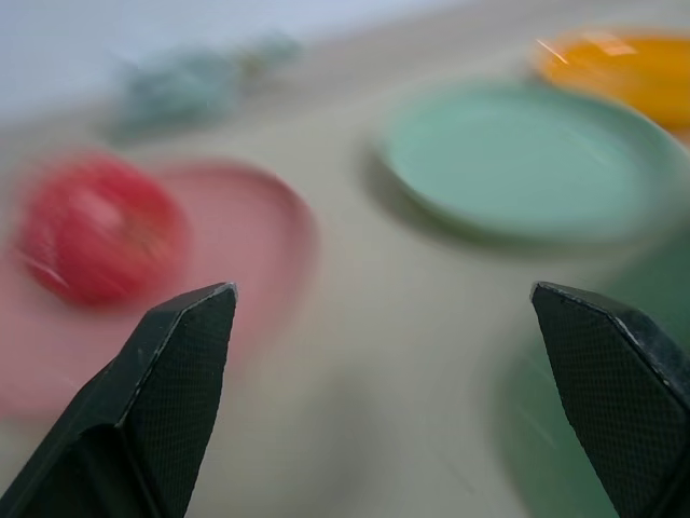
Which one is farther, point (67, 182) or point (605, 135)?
point (605, 135)

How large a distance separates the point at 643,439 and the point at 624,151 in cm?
29.9

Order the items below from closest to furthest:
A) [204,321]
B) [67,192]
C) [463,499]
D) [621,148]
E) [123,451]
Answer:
[123,451]
[204,321]
[463,499]
[67,192]
[621,148]

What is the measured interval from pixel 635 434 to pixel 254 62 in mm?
491

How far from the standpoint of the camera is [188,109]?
0.415 m

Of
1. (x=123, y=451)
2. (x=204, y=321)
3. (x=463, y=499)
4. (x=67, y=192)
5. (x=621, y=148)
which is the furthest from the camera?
(x=621, y=148)

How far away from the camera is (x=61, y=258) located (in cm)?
21.5

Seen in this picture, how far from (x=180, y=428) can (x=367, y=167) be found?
0.271m

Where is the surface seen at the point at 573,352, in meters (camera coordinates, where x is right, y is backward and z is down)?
(0.046, -0.085, 0.018)

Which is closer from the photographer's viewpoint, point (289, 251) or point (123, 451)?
point (123, 451)

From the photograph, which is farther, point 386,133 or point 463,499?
point 386,133

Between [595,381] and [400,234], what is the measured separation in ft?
0.609

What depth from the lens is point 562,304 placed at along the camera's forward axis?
0.089 meters

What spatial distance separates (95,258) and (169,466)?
0.584 feet

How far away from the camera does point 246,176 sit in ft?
1.012

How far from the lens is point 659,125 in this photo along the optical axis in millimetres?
324

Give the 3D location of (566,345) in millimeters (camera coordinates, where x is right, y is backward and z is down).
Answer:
(46, -88, 18)

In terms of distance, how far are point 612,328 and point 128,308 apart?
225 millimetres

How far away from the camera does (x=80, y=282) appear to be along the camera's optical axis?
0.714 ft

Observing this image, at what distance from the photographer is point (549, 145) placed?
318 millimetres

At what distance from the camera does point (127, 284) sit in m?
0.219

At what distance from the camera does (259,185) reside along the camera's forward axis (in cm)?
29.9

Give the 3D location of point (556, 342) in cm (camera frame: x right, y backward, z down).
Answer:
(4.6, -9.2, 1.8)
